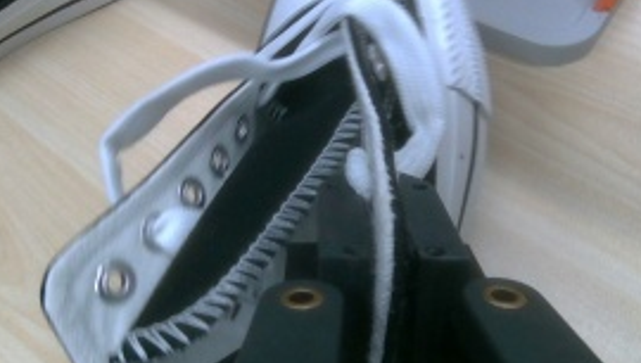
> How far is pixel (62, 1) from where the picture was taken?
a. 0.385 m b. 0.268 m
b
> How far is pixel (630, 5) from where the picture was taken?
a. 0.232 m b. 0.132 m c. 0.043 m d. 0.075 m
a
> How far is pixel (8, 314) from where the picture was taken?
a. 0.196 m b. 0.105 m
a
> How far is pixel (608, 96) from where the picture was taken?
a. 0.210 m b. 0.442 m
a
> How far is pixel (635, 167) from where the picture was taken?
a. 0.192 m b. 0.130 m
a
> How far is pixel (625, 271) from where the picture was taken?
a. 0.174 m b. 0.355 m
a
